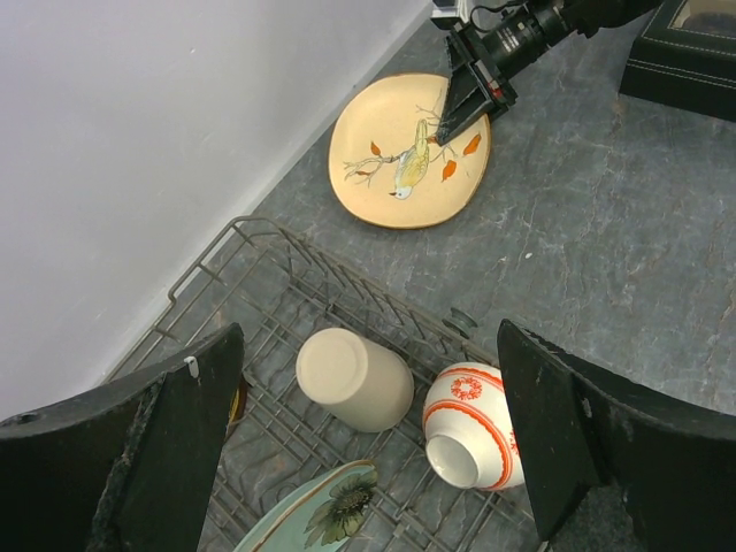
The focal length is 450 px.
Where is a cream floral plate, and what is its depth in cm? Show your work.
Pixel: (395, 178)
Edges: (329, 151), (489, 151)
Size in the image = 489 - 329 = 160 px
Physical size: about 20.0 cm
Distance = focal length * physical size / size in the image = 450 * 20.0 / 160 = 56.2 cm
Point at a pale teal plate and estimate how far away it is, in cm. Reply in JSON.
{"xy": [323, 512], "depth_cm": 37.2}
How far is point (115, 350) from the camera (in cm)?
59.4
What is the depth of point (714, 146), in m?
0.497
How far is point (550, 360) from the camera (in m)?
0.107
